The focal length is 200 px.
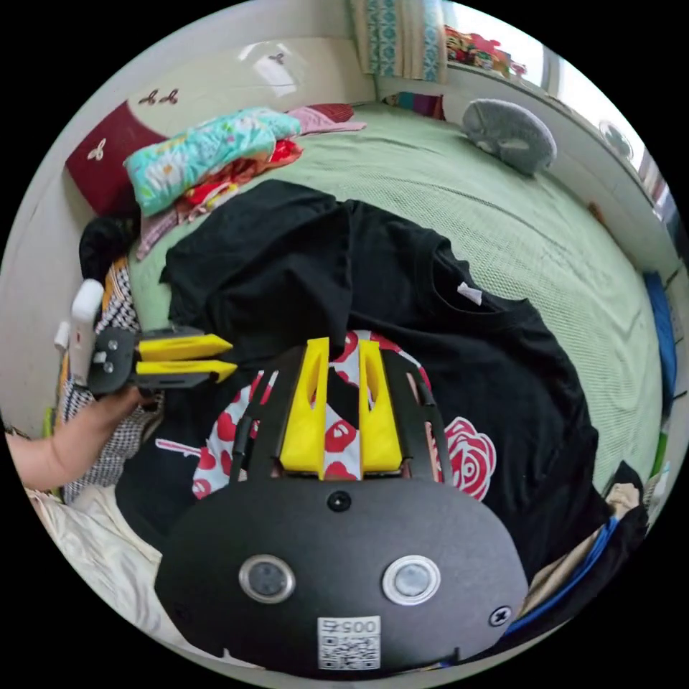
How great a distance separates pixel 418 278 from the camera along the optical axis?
23.0cm

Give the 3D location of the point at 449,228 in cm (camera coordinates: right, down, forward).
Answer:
(17.2, -19.2, 26.3)

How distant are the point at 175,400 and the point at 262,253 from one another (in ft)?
0.828

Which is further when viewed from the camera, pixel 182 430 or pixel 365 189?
pixel 365 189

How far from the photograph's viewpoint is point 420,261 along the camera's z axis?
229 mm

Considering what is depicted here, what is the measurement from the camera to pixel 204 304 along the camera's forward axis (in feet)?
0.827

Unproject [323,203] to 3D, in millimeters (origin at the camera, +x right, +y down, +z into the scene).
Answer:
(-31, -241, 284)

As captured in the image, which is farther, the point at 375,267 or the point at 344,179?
the point at 344,179

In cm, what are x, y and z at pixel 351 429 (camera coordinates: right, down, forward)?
(1.0, 8.3, 20.0)

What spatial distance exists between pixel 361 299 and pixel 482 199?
37.2 cm

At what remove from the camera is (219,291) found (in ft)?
0.817

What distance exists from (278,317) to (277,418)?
0.632 feet

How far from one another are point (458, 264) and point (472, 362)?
4.88 inches

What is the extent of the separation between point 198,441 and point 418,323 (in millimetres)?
320

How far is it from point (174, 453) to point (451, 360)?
36.3cm

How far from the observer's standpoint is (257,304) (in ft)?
0.811

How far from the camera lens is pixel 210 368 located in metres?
0.199

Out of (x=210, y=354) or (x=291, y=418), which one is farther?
(x=210, y=354)

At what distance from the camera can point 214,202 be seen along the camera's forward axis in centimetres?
35.9

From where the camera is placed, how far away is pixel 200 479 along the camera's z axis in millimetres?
189

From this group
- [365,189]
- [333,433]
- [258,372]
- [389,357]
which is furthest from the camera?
[365,189]

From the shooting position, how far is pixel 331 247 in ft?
0.837

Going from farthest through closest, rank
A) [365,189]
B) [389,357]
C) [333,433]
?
[365,189]
[333,433]
[389,357]
